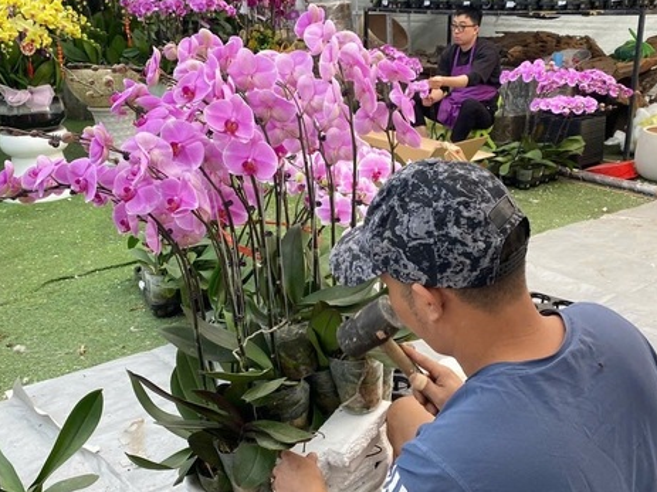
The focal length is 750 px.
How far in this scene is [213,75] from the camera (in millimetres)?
960

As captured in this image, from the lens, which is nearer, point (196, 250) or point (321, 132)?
point (321, 132)

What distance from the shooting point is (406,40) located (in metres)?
7.18

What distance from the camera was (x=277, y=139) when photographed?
107 cm

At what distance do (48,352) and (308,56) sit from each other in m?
1.75

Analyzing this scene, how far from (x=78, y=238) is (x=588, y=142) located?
304 cm

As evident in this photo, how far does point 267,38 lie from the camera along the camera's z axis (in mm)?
3980

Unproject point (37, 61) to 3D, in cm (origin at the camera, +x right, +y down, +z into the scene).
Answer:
(-151, -96, 396)

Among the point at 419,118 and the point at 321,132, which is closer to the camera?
the point at 321,132

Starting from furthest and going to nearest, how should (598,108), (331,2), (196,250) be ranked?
(331,2) > (598,108) > (196,250)

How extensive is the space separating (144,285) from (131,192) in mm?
1904

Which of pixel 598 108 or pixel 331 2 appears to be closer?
pixel 598 108

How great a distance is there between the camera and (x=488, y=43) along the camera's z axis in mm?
4933

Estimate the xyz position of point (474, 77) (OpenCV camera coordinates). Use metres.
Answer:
(0.96, -1.11, 4.80)

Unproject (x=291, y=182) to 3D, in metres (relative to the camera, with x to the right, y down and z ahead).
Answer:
(-0.07, -0.12, 1.36)

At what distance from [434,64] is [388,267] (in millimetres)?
5583

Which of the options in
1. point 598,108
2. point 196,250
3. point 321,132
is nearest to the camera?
point 321,132

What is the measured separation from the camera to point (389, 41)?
7.10 metres

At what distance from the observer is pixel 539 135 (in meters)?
4.51

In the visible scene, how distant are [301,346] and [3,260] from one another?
239 centimetres

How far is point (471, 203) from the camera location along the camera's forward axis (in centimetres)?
83

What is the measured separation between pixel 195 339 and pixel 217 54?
1.57 ft

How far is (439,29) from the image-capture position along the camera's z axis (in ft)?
23.9
